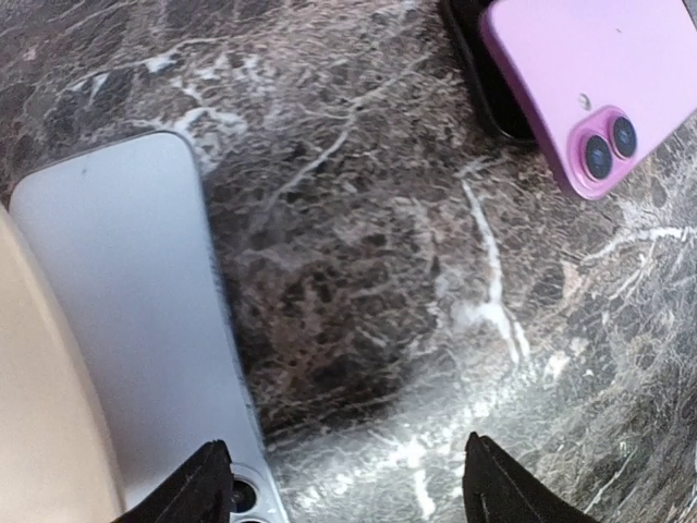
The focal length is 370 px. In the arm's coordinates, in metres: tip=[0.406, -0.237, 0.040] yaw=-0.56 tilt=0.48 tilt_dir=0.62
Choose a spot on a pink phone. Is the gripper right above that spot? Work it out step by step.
Pink phone: at (599, 71)
Going straight down, the gripper lands at: (334, 428)
Error right in the image ≈ 0.086 m
Error up in the image ≈ 0.117 m
Image right, in the arm's axes = (cos(yaw), sin(yaw)) = (cos(-0.56), sin(-0.56)) = (0.847, -0.531)
Image up, in the arm's axes = (-sin(yaw), cos(yaw)) = (0.531, 0.847)
Move = error right * image right + error up * image up = 0.086 * (0.847, -0.531) + 0.117 * (0.531, 0.847) = (0.135, 0.053) m
New position = tip + move = (0.406, -0.237) + (0.135, 0.053) = (0.541, -0.184) m
Length of the move = sqrt(0.135^2 + 0.053^2) = 0.145 m
Lined up (within 0.02 m)? 0.145 >= 0.02, so no
